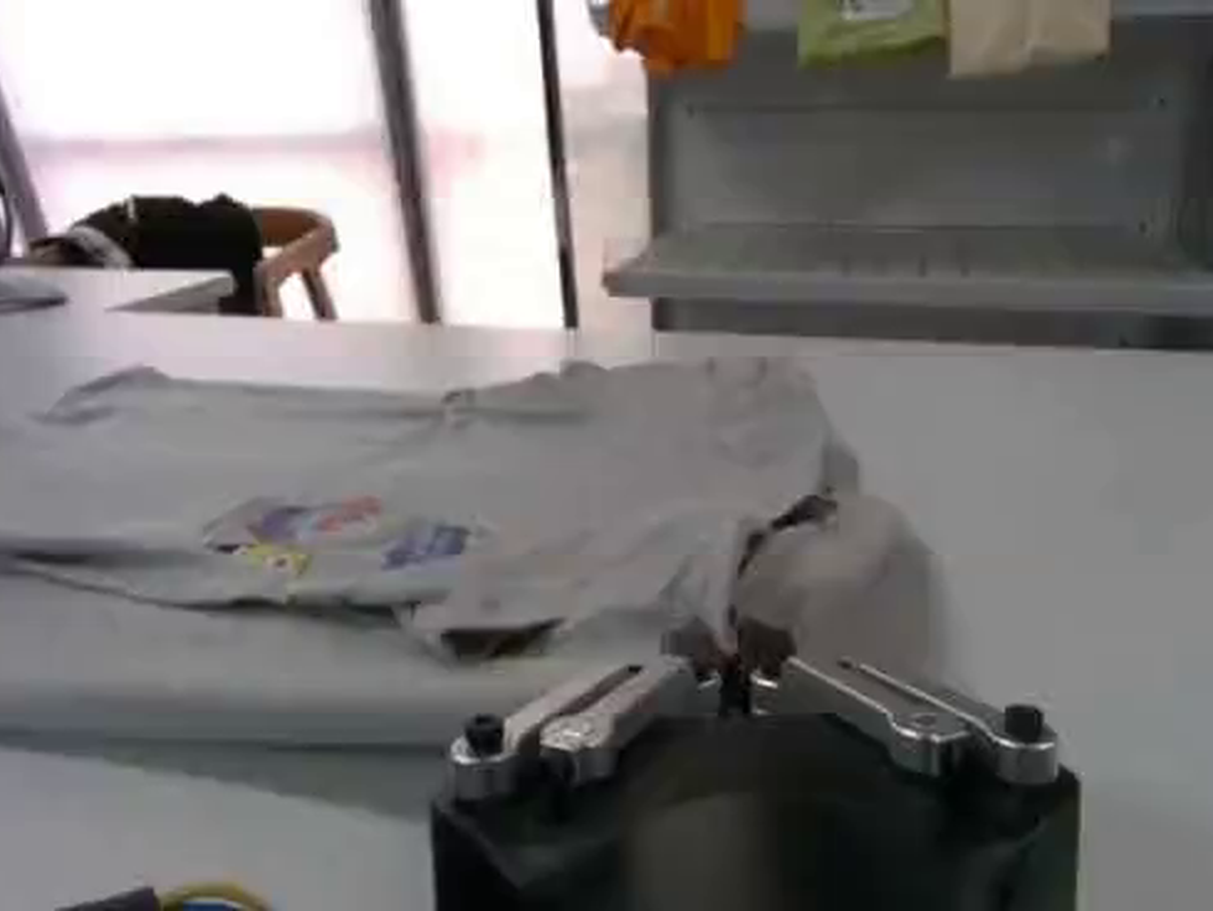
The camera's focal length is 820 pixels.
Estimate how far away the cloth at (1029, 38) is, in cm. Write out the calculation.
True size ≈ 18.8 cm
Endpoints: (951, 38), (1107, 38)
Size in the image = 1107 - 951 = 156 px
Distance from the camera = focal length · true size / size in the image = 820 · 18.8 / 156 = 98.8 cm
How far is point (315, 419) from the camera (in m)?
0.537
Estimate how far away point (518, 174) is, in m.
1.876
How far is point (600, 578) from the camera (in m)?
0.336
